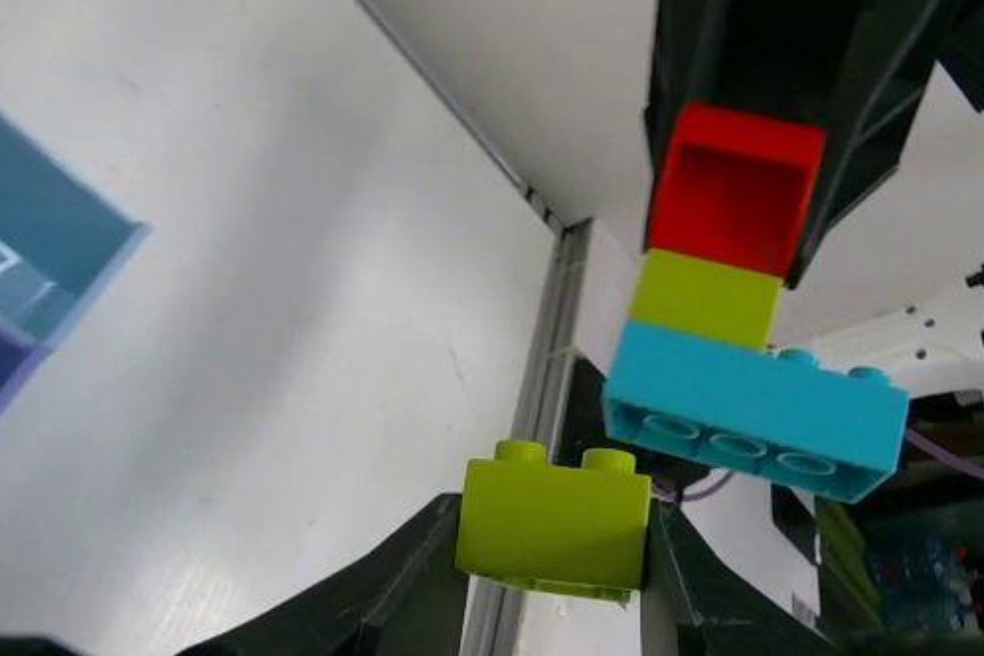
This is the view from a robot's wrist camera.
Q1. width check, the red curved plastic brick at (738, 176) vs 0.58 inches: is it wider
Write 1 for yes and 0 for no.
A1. 1

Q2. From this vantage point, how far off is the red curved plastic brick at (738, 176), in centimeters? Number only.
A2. 17.0

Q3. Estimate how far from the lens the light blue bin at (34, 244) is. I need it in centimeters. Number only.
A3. 33.7

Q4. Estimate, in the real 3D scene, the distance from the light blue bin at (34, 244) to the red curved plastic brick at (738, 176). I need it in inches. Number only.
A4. 12.6

